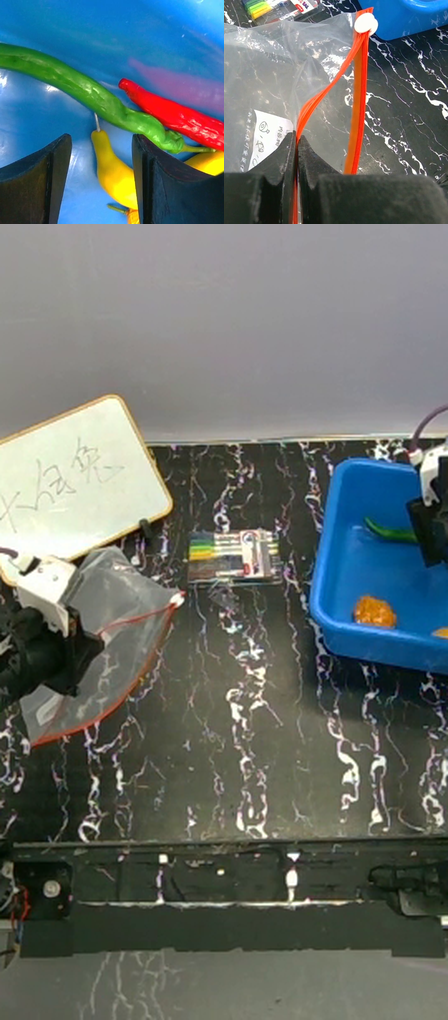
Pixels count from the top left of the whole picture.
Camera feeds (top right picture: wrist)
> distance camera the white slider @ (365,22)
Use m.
0.157
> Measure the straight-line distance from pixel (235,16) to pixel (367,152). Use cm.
35.8
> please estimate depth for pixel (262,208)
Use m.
0.038
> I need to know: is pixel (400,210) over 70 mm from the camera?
no
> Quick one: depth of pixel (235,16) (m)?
0.366
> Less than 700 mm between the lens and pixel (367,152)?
yes
